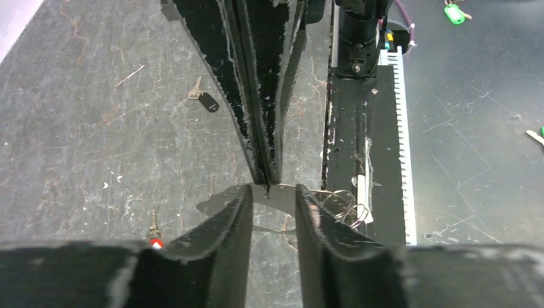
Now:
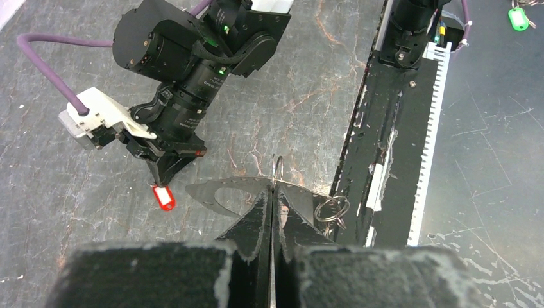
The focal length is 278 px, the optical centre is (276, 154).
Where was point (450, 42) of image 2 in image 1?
[399, 46]
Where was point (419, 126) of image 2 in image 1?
[390, 130]
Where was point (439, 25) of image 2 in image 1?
[386, 32]
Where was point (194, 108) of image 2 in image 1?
moved
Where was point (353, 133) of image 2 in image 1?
[328, 150]
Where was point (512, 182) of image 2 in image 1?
[490, 165]
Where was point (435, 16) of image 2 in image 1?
[382, 26]
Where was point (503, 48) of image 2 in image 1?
[448, 42]
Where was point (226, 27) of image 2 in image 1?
moved
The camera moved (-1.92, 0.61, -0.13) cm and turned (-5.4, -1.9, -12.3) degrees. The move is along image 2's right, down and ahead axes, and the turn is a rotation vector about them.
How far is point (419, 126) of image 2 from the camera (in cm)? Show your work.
Match in image 1: (390, 130)
Lens distortion: small
Without the rotation = (390, 130) rotated by (5.4, 1.9, 12.3) degrees = (407, 130)
Parallax in x = 407 − 419 = -12 px
Pixels from centre = 407 − 276 = 131 px
Depth = (focal length × move right − pixels from centre × move ahead) ÷ parallax = (278 × (-1.92) − 131 × (-0.13)) ÷ (-12) = (-533.76 − (-17.03)) ÷ (-12) = -516.73 ÷ (-12) = 43.1 cm
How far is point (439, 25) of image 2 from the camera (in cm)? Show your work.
Match in image 1: (386, 32)
Lens distortion: small
Without the rotation = (386, 32) rotated by (5.4, 1.9, 12.3) degrees = (430, 27)
Parallax in x = 430 − 439 = -9 px, too small to triangulate
Estimated depth ≈ 50.9 cm
